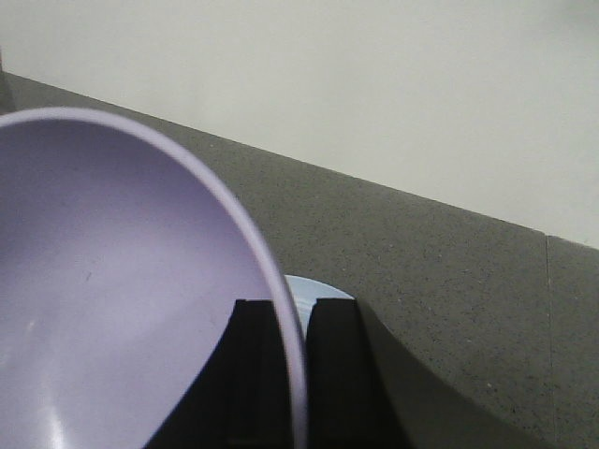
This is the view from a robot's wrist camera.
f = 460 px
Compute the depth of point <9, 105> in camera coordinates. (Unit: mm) 789 mm
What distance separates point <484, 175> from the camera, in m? 0.624 m
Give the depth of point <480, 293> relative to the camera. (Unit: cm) 51.4 cm
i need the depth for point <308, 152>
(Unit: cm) 71.8 cm
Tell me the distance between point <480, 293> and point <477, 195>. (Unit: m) 0.175 m
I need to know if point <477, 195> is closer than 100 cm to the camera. Yes
